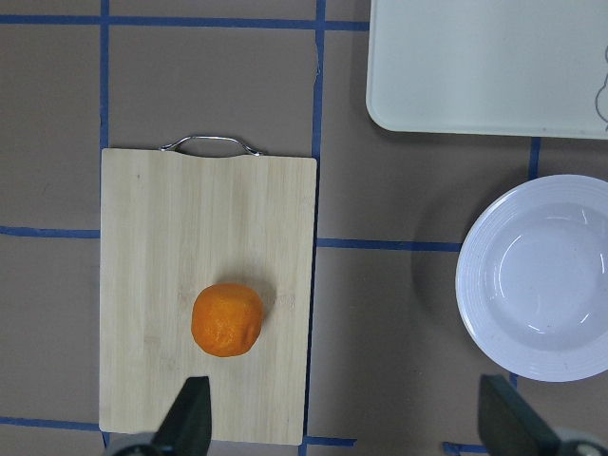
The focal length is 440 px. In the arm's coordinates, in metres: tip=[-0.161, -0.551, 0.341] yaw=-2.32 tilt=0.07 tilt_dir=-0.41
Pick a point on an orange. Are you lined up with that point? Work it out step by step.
Orange: at (228, 319)
Going straight down, the gripper lands at: (327, 265)
Gap right in the image ≈ -0.098 m
Gap up in the image ≈ -0.041 m
Image right, in the arm's axes = (cos(yaw), sin(yaw)) = (cos(-2.32), sin(-2.32)) = (-0.681, -0.732)
Image up, in the arm's axes = (-sin(yaw), cos(yaw)) = (0.732, -0.681)
Move = gap right × image right + gap up × image up = -0.098 × (-0.681, -0.732) + (-0.041) × (0.732, -0.681) = (0.037, 0.100) m
Goal = tip + move = (-0.161, -0.551) + (0.037, 0.100) = (-0.124, -0.451) m
Distance to move = √(0.037² + 0.100²) = 0.107 m
Lined up (within 0.02 m)? 0.107 ≥ 0.02, so no
